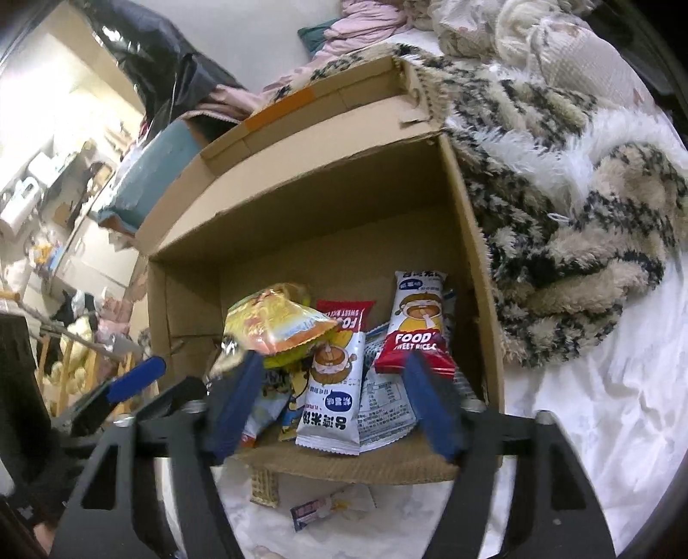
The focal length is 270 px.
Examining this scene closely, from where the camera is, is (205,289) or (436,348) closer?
(436,348)

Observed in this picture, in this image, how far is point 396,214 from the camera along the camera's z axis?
22.3 cm

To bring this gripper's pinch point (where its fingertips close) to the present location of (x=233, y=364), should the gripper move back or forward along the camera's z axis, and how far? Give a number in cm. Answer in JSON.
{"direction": "forward", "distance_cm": 2.4}

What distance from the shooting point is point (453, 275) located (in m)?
0.200

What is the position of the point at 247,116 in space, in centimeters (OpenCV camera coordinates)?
(-28.3, -56.2, 71.4)

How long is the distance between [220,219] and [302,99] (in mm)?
191

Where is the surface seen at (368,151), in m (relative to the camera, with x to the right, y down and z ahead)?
(0.019, -0.074, 0.131)

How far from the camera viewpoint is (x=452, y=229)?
7.97 inches

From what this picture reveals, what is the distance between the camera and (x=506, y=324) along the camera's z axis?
6.37 inches

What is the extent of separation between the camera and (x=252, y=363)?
0.102 metres

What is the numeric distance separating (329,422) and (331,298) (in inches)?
4.69

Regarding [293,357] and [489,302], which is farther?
[293,357]

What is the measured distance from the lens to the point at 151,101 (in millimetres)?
611

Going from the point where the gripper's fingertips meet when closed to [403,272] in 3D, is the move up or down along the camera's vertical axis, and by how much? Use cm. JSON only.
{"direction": "up", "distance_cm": 4.8}

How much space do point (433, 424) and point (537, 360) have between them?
0.130 m

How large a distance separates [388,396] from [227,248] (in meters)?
0.195

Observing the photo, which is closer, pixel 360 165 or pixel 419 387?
pixel 419 387

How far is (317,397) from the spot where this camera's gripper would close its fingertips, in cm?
5.1

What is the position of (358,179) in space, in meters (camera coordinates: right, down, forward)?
(0.016, -0.067, 0.159)

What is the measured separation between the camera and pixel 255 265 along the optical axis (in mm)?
290

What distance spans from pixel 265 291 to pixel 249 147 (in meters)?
0.227

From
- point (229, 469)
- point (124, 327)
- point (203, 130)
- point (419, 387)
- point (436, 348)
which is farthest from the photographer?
point (124, 327)

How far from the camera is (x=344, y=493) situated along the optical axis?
0.592ft

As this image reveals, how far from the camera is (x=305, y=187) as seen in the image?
160mm

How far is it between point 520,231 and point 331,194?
0.154m

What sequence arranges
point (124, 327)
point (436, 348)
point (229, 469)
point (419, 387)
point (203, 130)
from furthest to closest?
point (124, 327) → point (203, 130) → point (229, 469) → point (436, 348) → point (419, 387)

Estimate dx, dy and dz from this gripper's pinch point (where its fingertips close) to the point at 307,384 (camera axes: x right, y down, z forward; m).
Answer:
(-0.021, 0.036, 0.058)
